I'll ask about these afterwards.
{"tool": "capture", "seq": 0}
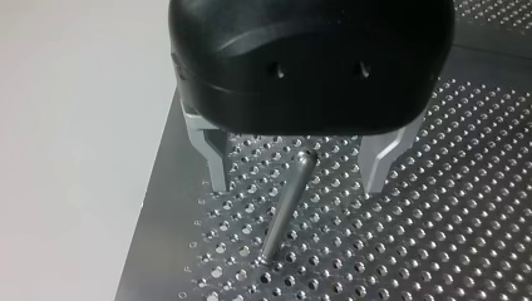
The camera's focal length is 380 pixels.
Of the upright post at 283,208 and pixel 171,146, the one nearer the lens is the upright post at 283,208.
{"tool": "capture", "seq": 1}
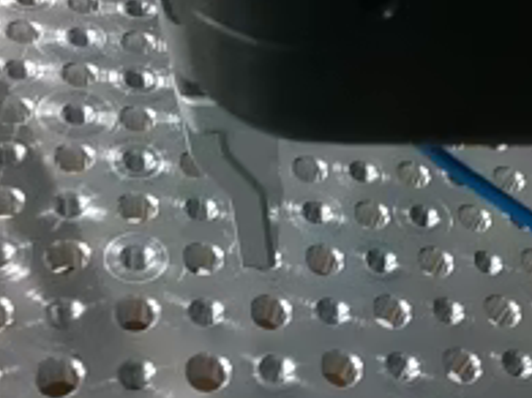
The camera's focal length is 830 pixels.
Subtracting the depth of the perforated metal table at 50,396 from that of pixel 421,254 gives 0.037 m.
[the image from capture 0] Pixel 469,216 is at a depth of 0.375 m.
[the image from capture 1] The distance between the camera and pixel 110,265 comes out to 0.185 m.
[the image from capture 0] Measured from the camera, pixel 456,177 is 0.402 m away.
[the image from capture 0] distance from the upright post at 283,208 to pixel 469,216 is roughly 0.233 m
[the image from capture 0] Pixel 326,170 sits 0.378 m from the camera.
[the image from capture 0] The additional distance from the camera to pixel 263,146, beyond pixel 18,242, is 0.079 m.
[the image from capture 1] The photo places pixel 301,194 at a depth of 0.207 m.
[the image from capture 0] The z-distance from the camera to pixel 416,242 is 0.351 m.
